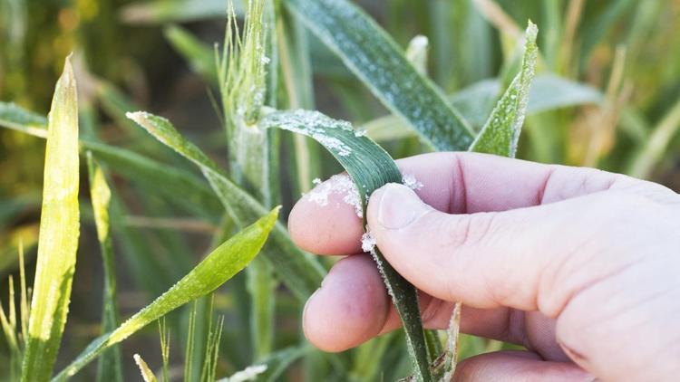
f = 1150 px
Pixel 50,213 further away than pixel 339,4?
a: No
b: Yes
a: No
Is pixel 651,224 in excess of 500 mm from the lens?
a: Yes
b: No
b: No
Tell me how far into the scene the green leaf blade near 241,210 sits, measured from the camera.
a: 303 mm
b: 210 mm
a: 303 mm
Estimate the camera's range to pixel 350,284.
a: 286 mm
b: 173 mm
a: 286 mm
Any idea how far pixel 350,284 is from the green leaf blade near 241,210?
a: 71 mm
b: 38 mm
b: 38 mm
